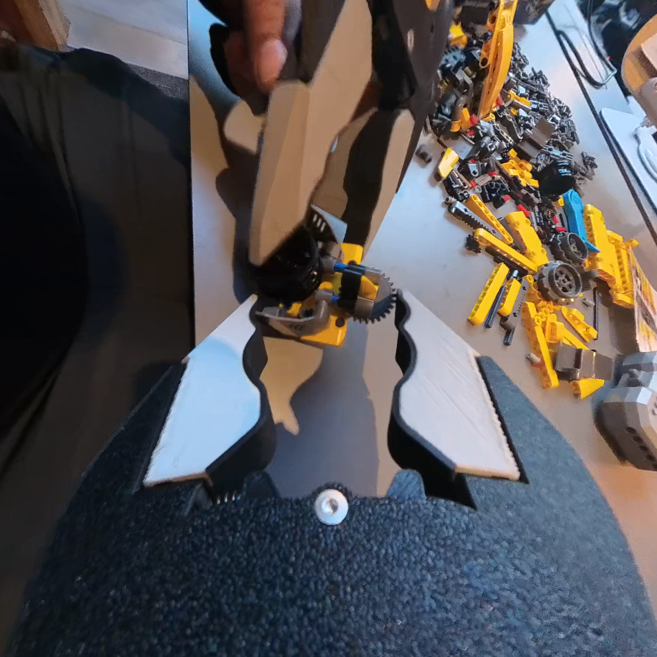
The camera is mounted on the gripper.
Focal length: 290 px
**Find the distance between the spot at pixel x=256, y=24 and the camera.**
approx. 0.111 m

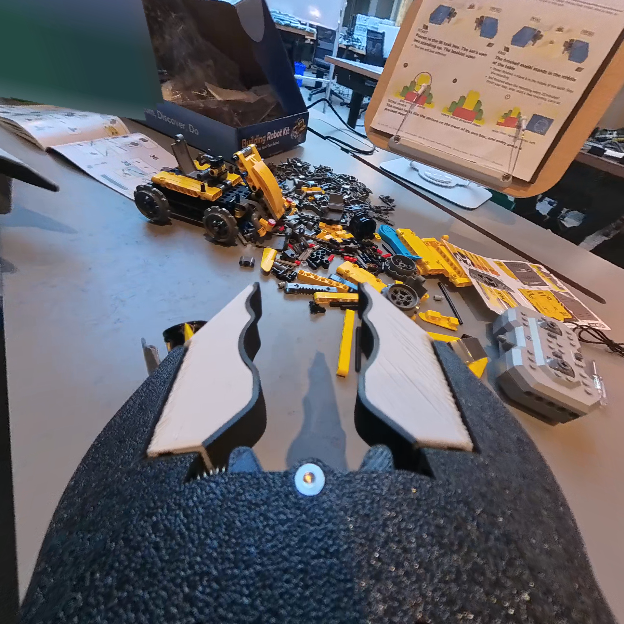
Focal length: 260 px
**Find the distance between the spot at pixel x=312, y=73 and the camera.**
approx. 4.427 m

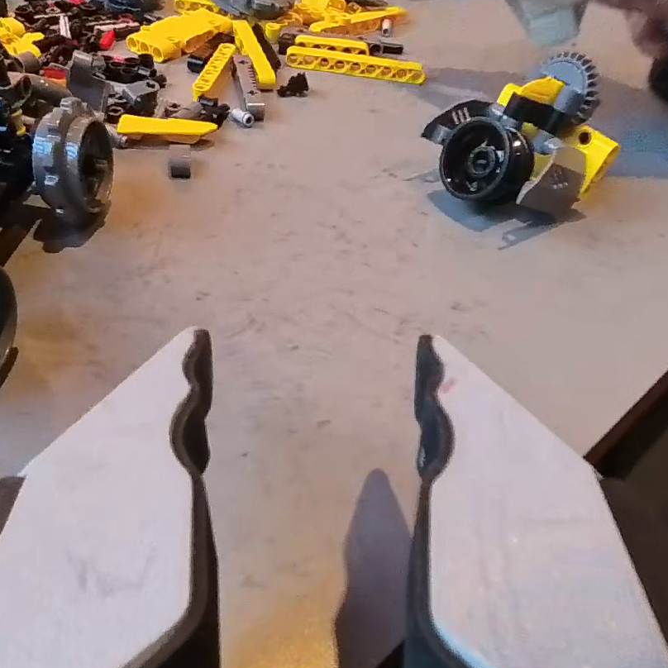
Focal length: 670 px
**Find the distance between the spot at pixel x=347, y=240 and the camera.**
approx. 0.252 m

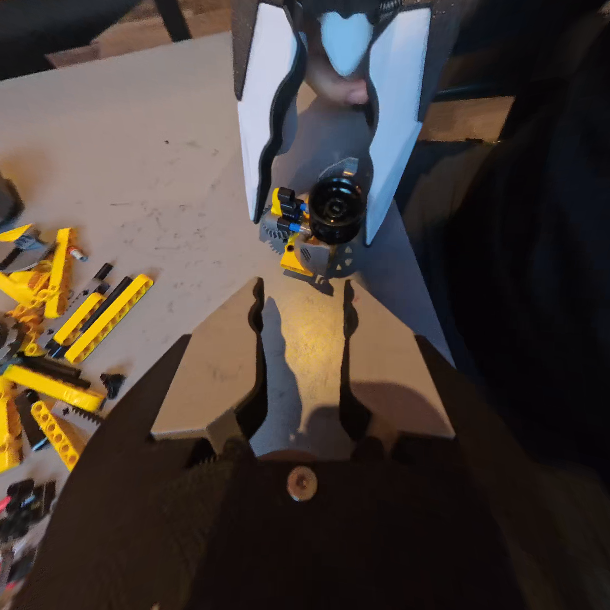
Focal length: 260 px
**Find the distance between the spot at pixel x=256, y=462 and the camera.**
approx. 0.057 m

